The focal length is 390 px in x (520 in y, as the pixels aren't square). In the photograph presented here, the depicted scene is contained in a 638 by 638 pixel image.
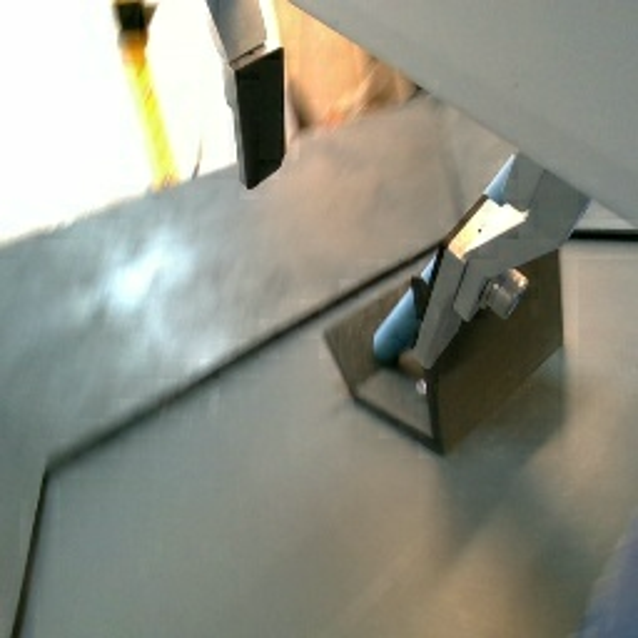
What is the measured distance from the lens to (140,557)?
210 mm

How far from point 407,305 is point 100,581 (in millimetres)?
210

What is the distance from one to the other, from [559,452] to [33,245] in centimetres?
46.5

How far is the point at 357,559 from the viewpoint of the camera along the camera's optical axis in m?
0.170

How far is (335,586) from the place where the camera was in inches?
6.41

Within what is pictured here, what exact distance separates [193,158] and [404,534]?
1.682ft

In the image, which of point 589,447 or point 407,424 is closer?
point 589,447

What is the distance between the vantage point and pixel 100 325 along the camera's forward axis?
368 mm

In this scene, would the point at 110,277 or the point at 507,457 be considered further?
the point at 110,277

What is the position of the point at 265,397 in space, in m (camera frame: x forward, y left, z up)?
(0.316, 0.037, -0.046)

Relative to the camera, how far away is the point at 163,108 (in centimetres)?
50.4

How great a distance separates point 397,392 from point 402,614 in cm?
11.8

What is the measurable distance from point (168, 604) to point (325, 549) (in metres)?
0.076

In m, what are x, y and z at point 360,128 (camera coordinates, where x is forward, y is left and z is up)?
(0.571, -0.071, 0.213)

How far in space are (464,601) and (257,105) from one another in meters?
0.156

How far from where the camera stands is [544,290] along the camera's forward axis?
236 millimetres

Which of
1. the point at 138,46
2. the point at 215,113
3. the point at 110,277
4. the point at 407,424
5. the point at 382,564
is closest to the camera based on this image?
the point at 382,564

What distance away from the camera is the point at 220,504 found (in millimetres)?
226

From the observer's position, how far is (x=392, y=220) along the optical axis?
0.500 metres

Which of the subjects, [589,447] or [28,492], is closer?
[589,447]

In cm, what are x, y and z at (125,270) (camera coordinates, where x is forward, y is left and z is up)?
(39.8, 19.0, 3.9)

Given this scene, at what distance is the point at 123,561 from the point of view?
21.1 centimetres

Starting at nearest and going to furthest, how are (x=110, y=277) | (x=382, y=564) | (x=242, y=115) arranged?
(x=242, y=115), (x=382, y=564), (x=110, y=277)
